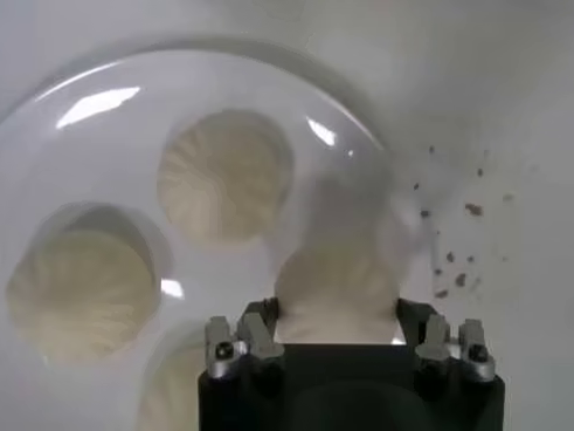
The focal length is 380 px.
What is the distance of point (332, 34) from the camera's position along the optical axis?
0.910 ft

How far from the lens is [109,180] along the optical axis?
258 mm

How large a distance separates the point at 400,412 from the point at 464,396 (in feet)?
0.099

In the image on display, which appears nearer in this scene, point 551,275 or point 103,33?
point 103,33

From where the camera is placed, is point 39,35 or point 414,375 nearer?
point 414,375

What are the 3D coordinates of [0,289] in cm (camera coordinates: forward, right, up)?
(25.2, -17.7, -4.6)

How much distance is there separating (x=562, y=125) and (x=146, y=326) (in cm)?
35.4

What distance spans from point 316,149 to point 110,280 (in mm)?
154

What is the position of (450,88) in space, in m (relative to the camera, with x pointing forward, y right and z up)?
(0.285, 0.127, 0.098)

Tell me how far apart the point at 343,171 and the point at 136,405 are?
21.5 centimetres

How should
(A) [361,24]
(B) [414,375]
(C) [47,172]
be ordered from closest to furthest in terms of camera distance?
(B) [414,375]
(C) [47,172]
(A) [361,24]

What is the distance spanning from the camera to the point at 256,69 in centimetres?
24.8

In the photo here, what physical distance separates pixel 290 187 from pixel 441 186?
0.387 ft

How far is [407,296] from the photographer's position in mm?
275

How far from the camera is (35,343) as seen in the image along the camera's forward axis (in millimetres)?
239

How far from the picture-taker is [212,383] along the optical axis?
142mm

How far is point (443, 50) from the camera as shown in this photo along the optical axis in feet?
0.931

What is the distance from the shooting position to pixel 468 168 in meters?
0.289

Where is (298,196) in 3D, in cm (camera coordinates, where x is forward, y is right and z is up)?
(27.3, 0.9, 1.4)

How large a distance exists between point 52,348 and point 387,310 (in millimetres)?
199

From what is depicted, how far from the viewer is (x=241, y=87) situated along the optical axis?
9.90 inches

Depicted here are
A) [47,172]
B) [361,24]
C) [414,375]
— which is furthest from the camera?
[361,24]
